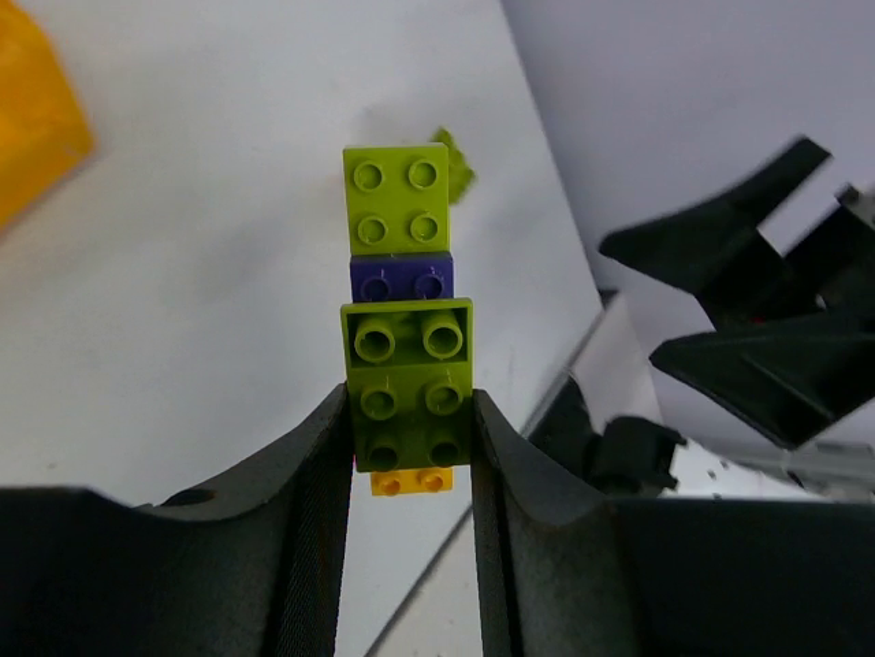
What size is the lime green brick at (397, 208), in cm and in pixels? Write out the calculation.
Real size ≈ 2.5 cm
Edges: (395, 147), (400, 252)
Apparent size = sqrt((400 - 395)^2 + (252 - 147)^2) = 105 px
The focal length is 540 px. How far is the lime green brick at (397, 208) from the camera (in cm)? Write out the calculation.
Distance from the camera = focal length * real size / apparent size = 540 * 2.5 / 105 = 12.9 cm
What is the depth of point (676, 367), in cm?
22.8
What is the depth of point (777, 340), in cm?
21.5
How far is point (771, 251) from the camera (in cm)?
27.8
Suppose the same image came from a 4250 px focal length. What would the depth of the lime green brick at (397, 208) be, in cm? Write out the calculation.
Distance from the camera = focal length * real size / apparent size = 4250 * 2.5 / 105 = 101.2 cm
